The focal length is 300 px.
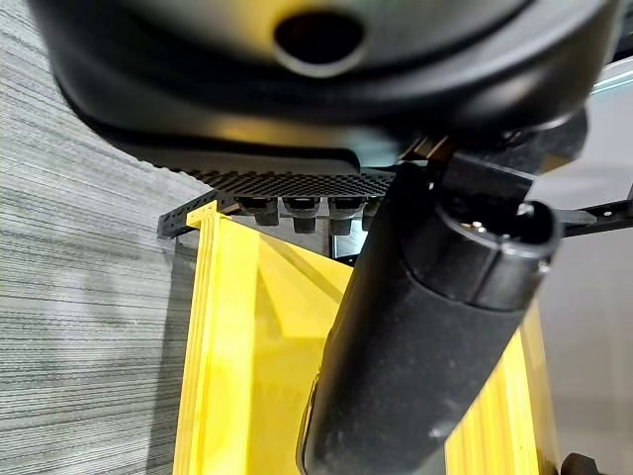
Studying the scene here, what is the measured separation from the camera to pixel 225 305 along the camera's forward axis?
454mm

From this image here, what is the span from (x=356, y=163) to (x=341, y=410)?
0.208ft

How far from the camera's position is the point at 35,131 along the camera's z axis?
1.521 ft

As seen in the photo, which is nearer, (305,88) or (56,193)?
(305,88)

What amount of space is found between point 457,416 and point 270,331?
47.1 centimetres

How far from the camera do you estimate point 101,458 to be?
484 mm

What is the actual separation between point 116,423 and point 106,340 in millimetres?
140

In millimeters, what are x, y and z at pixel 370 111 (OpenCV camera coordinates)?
(6, -22, 49)

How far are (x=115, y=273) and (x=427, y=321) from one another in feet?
1.994

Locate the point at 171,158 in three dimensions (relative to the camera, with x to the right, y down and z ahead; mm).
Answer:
(-30, -17, 56)

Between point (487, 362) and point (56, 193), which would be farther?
point (56, 193)

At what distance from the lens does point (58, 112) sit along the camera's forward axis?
490mm

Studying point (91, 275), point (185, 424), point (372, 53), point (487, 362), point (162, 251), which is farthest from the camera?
point (162, 251)

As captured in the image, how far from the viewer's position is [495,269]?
0.056 m

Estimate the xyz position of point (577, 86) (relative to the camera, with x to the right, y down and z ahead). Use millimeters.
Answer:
(37, -25, 45)

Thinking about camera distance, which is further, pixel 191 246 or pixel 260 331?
pixel 191 246

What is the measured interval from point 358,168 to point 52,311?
59.8cm

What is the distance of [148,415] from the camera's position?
1.777 ft

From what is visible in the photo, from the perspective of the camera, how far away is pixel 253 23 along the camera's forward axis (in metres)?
0.038

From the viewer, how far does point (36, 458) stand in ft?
1.394

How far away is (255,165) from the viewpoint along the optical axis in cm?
6.1

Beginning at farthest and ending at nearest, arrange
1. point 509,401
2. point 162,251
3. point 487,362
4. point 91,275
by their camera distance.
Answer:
point 162,251 → point 91,275 → point 509,401 → point 487,362

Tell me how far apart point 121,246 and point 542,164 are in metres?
0.632
